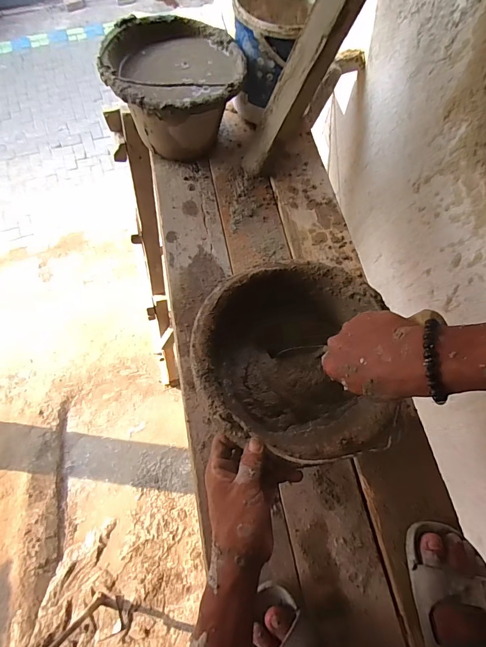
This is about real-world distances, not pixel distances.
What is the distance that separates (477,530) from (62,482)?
7.774ft

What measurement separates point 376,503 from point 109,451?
2.327 metres

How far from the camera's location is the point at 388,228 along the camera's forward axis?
1046mm

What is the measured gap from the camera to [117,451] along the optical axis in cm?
244.4

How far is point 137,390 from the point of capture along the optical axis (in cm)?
258.7

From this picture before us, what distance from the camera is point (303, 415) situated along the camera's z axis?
44.7cm

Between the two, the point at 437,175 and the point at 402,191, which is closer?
the point at 437,175

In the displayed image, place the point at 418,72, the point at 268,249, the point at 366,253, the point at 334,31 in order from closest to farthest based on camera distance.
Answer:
the point at 334,31, the point at 268,249, the point at 418,72, the point at 366,253

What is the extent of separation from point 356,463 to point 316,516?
0.312 ft

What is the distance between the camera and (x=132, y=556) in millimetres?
2201

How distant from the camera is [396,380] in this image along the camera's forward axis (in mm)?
289

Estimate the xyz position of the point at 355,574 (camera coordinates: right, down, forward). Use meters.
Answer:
(0.151, 0.338, 0.474)

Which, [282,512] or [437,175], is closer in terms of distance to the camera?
[282,512]

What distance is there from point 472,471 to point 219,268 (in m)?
0.849

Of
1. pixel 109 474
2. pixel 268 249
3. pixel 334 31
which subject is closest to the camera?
pixel 334 31

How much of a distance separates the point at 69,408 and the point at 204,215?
7.488ft

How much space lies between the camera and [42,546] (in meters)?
2.150

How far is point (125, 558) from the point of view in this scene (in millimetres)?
2196

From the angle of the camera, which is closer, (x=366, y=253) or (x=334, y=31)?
(x=334, y=31)

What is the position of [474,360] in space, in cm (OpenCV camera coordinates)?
(16.5, 2.6, 25.2)

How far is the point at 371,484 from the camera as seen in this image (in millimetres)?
510

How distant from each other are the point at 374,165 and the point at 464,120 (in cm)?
34.4

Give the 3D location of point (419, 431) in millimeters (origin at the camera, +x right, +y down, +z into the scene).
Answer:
(266, 164, 532)
